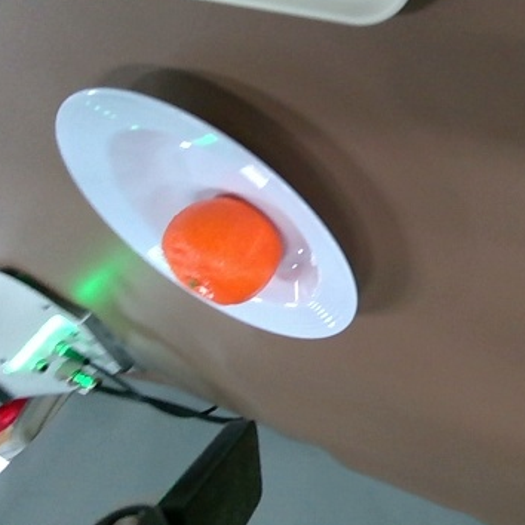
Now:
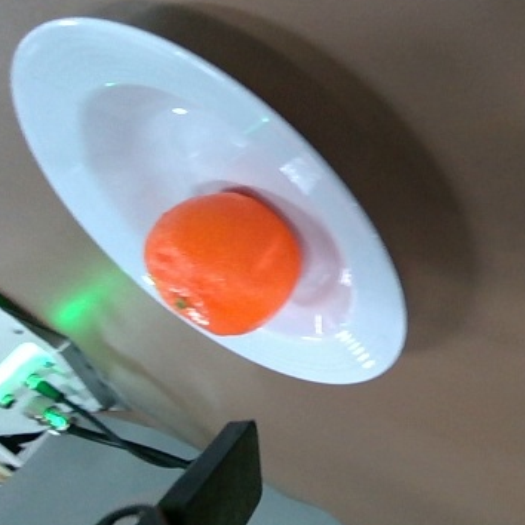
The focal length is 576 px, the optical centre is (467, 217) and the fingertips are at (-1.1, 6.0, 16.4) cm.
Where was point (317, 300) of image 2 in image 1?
[294, 276]
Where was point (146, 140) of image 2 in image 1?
[158, 163]
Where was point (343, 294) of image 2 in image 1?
[312, 272]
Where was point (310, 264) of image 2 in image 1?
[288, 250]
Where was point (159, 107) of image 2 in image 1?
[167, 142]
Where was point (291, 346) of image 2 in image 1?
[276, 312]
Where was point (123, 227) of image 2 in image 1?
[143, 226]
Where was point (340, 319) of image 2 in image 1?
[311, 291]
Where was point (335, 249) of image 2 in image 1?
[303, 239]
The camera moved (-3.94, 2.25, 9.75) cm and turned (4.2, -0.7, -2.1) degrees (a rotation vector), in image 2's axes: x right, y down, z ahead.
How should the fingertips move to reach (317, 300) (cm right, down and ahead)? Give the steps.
Match in image 1: (294, 276)
Lens distortion: small
With the camera's turn undone = (294, 276) rotated by (-4.2, 0.7, 2.1) degrees = (297, 312)
Parallax in x = 297 - 317 = -20 px
Pixels from centre = 297 - 467 = -170 px
Depth = (focal length * move right - pixels from centre * move ahead) / parallax = (576 * (-3.94) - (-170) * 9.75) / (-20) = (-2269.44 - (-1657.5)) / (-20) = -611.94 / (-20) = 30.6 cm
Right of the camera = (x - centre x) * depth / focal length = (317 - 467) * 30.6 / 576 = -8.0 cm
Down from the camera = (y - centre y) * depth / focal length = (300 - 217) * 30.6 / 576 = 4.4 cm
From the fingertips = (right, down, depth) - fingertips = (-8.0, 4.4, 30.6) - (-1.1, 6.0, 16.4) = (-6.9, -1.6, 14.2) cm
Between the fingers? no
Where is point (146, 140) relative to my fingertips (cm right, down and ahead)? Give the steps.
Match in image 1: (158, 163)
Lens distortion: small
With the camera's turn undone = (158, 163) rotated by (-4.2, 0.7, 2.1) degrees = (170, 195)
Parallax in y = 195 - 140 = 55 px
Pixels from centre = 195 - 217 = -22 px
Depth = (focal length * move down - pixels from centre * move ahead) / parallax = (576 * 2.25 - (-22) * 9.75) / 55 = (1296 - (-214.5)) / 55 = 1510.5 / 55 = 27.5 cm
Right of the camera ~ -15.5 cm
Down from the camera ~ -3.7 cm
From the fingertips = (right, down, depth) - fingertips = (-15.5, -3.7, 27.5) - (-1.1, 6.0, 16.4) = (-14.4, -9.7, 11.1) cm
Between the fingers? no
